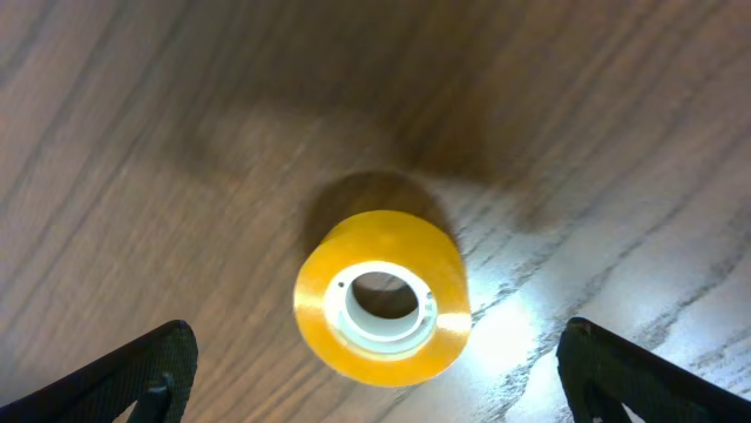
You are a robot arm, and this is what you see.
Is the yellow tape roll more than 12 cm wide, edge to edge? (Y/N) N
